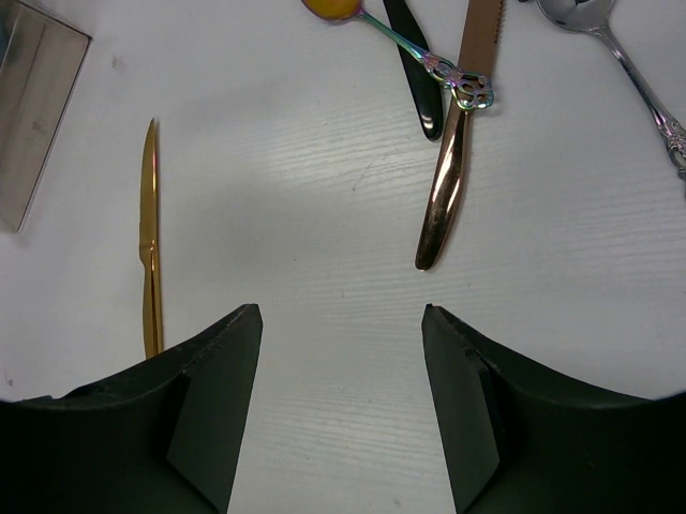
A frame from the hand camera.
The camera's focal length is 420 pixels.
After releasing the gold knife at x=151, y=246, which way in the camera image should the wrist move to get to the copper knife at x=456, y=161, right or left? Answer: Right.
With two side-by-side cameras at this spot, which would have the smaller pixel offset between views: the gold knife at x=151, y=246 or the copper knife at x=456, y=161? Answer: The gold knife.
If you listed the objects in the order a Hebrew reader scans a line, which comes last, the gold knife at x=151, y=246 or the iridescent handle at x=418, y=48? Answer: The gold knife.
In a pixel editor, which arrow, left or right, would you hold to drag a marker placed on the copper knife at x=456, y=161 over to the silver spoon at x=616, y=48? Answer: Right.
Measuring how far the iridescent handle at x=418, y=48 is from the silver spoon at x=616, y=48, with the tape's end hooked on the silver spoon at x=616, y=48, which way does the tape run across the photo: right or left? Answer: Left.
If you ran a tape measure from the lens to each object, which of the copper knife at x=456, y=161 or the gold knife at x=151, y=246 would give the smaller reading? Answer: The copper knife.
